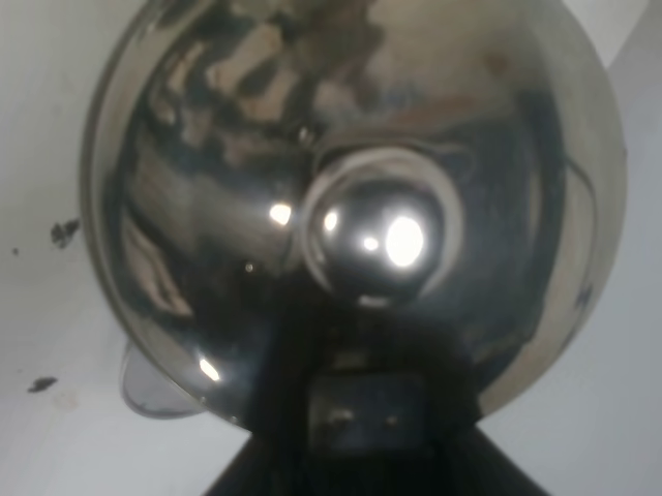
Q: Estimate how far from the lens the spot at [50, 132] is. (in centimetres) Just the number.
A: 19.2
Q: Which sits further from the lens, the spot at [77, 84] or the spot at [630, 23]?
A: spot at [630, 23]
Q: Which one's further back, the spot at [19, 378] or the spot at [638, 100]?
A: spot at [638, 100]
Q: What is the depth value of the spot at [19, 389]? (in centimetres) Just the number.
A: 26.5
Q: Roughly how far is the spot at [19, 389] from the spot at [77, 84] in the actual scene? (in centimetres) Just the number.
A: 14.3
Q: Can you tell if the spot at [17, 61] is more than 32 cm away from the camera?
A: Nope
